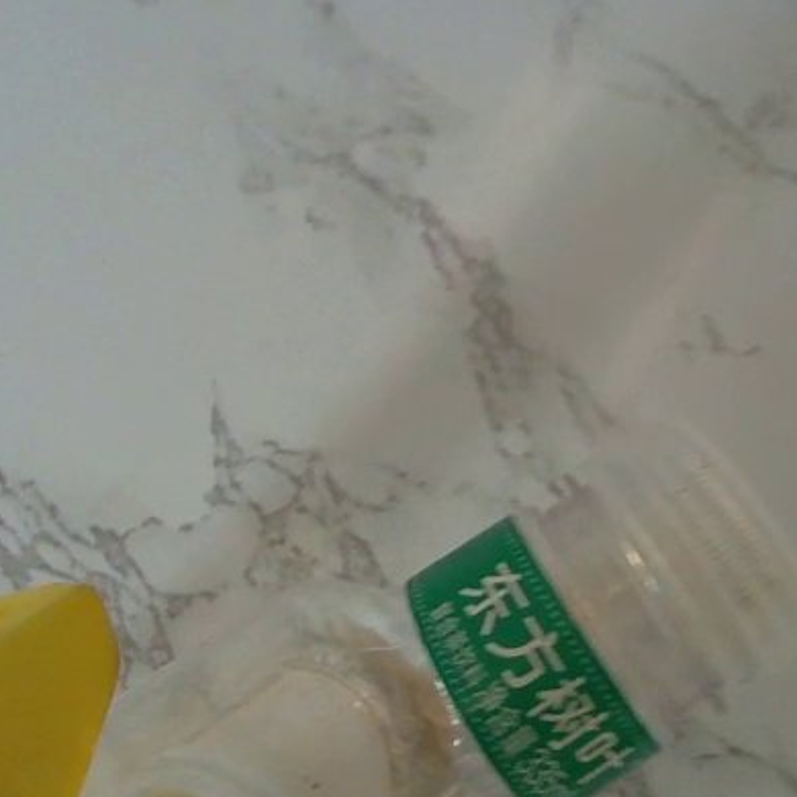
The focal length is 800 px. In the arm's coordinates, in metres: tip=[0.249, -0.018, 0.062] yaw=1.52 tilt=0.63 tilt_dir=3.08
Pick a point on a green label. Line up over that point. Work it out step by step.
Green label: at (542, 693)
Where the gripper would land: (515, 616)
Error right in the image ~ 0.004 m
Error up in the image ~ -0.010 m
Image right, in the arm's axes = (cos(yaw), sin(yaw)) = (cos(1.52), sin(1.52)) = (0.051, 0.999)
Image up, in the arm's axes = (-sin(yaw), cos(yaw)) = (-0.999, 0.051)
Move = error right * image right + error up * image up = 0.004 * (0.051, 0.999) + (-0.010) * (-0.999, 0.051) = (0.010, 0.003) m
Goal = tip + move = (0.249, -0.018) + (0.010, 0.003) = (0.259, -0.015) m
Distance to move = sqrt(0.010**2 + 0.003**2) = 0.010 m
Already lined up (within 0.02 m)? 0.010 < 0.02, so yes
